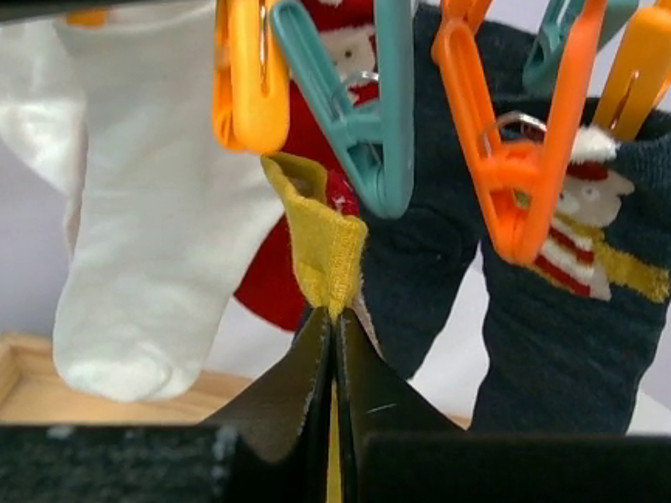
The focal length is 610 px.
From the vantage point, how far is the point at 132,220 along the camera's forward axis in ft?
0.956

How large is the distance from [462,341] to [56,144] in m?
0.515

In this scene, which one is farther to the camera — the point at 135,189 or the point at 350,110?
the point at 135,189

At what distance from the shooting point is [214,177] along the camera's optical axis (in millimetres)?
286

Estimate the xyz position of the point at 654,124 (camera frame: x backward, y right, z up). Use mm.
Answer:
(-199, 106, 42)

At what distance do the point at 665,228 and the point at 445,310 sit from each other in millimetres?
160

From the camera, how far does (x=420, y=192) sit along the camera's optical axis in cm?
29.8

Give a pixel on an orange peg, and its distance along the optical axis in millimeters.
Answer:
(251, 61), 149 millimeters

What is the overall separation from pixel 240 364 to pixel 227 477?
2.015 feet

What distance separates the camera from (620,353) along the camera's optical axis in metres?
0.246

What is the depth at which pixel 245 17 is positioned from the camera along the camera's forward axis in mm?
147

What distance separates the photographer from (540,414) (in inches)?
11.18

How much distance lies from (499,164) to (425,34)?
12.6 cm

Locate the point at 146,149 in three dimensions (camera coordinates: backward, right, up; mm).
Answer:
(-261, -81, 44)

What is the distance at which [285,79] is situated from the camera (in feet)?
0.509

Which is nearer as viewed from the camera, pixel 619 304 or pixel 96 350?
pixel 619 304

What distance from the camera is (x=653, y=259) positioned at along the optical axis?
220 mm

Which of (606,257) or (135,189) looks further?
(135,189)
